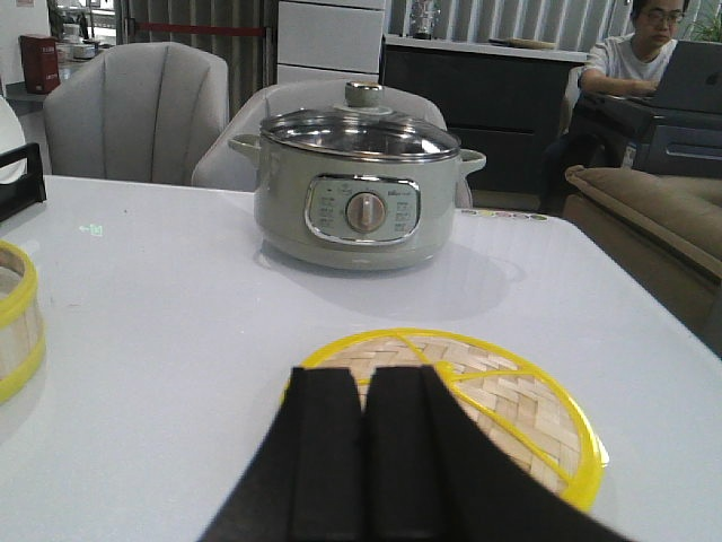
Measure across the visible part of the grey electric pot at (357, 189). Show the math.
Real size ≈ 25.0 cm
Edges: (261, 123), (443, 243)
Apparent size = √((443 − 261)² + (243 − 123)²) = 218 px
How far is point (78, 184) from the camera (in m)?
0.84
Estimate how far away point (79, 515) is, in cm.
30.9
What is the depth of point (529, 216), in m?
0.91
